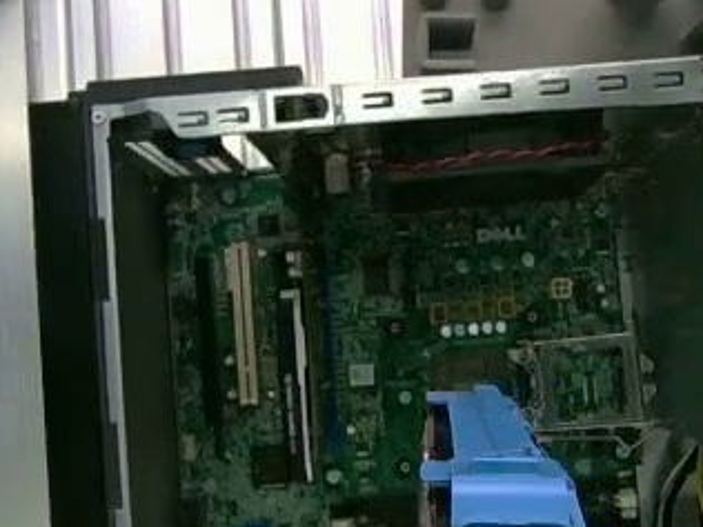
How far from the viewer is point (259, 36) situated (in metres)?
0.515

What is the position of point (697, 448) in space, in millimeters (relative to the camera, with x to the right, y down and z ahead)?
(183, 98, 449)

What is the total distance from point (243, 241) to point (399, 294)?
8.8cm

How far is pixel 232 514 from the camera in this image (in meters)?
0.475

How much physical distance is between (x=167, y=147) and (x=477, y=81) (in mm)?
126

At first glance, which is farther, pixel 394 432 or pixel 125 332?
pixel 394 432

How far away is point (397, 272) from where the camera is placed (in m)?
0.481

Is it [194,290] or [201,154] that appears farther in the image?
[194,290]

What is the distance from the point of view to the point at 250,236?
487mm

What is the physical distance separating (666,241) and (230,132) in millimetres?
209

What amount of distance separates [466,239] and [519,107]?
161 mm

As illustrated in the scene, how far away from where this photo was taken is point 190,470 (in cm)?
48.0

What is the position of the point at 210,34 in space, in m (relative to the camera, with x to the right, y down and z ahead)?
(-0.080, -0.131, 0.517)

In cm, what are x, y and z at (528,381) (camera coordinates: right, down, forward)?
(9.6, 6.4, 47.0)

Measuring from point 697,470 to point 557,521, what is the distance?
36.3 centimetres

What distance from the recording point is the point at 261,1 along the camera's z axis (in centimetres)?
51.7

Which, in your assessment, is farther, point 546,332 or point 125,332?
point 546,332

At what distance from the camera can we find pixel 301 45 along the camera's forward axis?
51.3 centimetres

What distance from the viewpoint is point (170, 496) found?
1.428ft

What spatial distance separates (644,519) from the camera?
18.32 inches

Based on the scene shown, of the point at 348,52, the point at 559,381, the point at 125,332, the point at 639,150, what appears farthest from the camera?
the point at 348,52

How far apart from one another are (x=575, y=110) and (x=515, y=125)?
23mm

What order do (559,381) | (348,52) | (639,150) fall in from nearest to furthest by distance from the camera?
1. (639,150)
2. (559,381)
3. (348,52)
